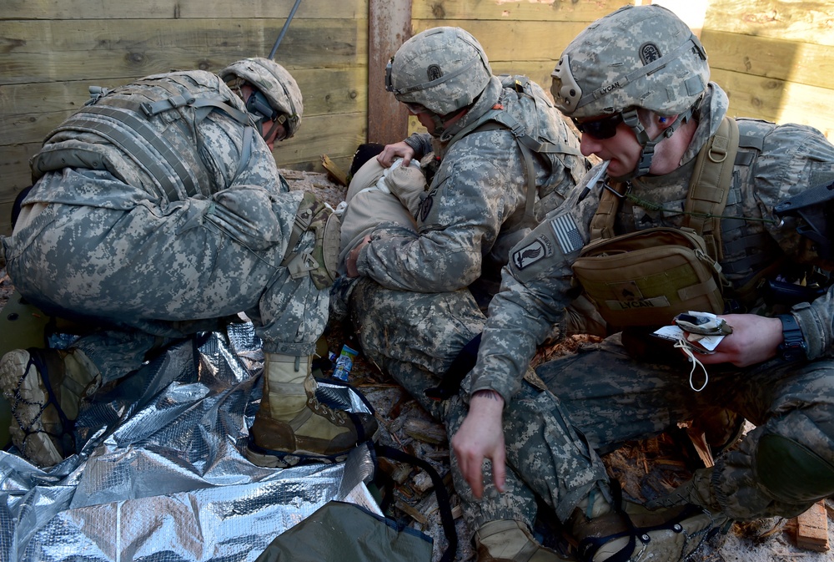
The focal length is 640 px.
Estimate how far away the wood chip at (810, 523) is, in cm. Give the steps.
Endpoints: (820, 501), (823, 551)
Actual size ≈ 19.5 cm
Size in pixels = √((823 − 820)² + (551 − 501)²) = 50 px
Depth = focal length × actual size ÷ size in pixels = 640 × 19.5 ÷ 50 = 249.6 cm
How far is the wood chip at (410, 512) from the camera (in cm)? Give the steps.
Endpoints: (395, 501), (427, 523)
Actual size ≈ 15.9 cm
Size in pixels = √((427 − 395)² + (523 − 501)²) = 39 px
Depth = focal length × actual size ÷ size in pixels = 640 × 15.9 ÷ 39 = 260.9 cm
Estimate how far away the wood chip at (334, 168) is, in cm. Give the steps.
Endpoints: (320, 159), (347, 183)
Actual size ≈ 28.1 cm
Size in pixels = √((347 − 320)² + (183 − 159)²) = 36 px
Depth = focal length × actual size ÷ size in pixels = 640 × 28.1 ÷ 36 = 499.6 cm
